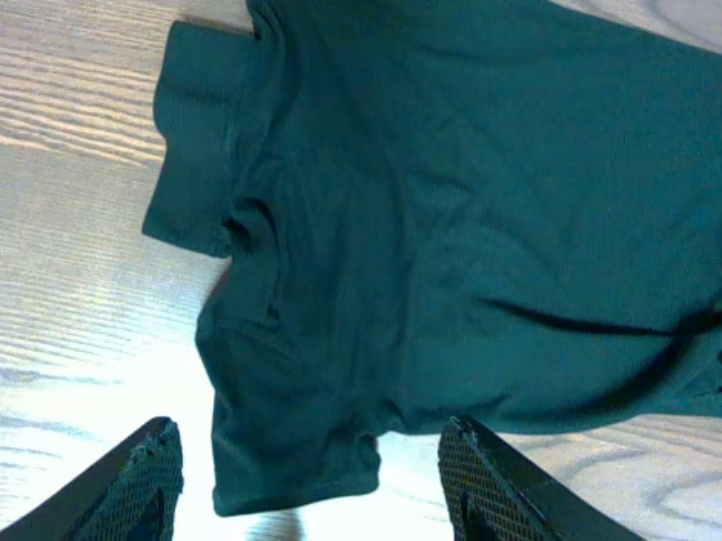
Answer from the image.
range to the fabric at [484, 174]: 46 cm
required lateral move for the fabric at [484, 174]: Right
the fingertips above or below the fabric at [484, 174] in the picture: Below
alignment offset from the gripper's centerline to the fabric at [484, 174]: Right by 16 cm, down by 5 cm
